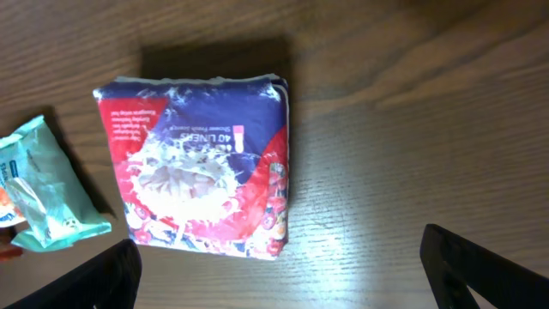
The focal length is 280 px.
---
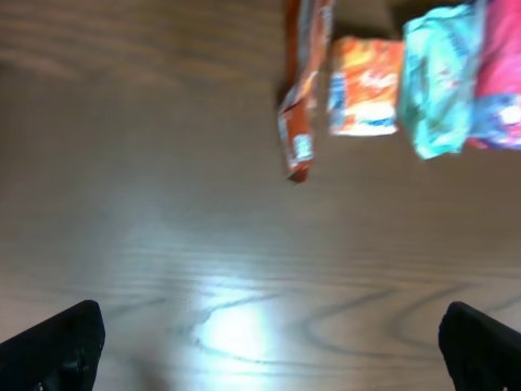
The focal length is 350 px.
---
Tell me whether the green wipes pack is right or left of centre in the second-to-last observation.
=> Left
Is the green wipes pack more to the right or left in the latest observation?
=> Right
